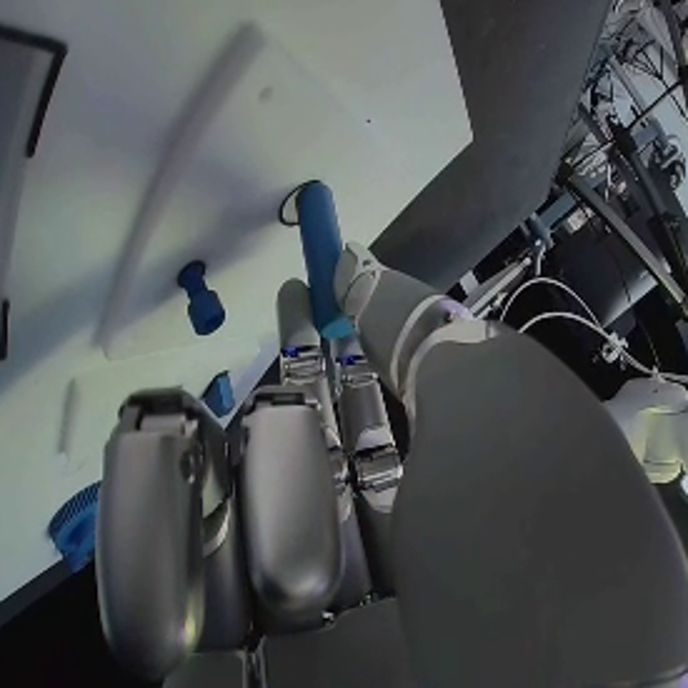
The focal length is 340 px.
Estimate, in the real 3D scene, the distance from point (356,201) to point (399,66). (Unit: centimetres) Best guess: 6.6 cm.
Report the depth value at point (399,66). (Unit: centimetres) 11.6 cm or so.
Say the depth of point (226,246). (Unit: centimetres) I'd say 13.1 cm.
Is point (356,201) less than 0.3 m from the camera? yes
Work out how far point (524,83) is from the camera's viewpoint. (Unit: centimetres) Point (524,83) sits about 17.6 cm away.
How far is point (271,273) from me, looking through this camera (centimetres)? That's 17.2 cm.
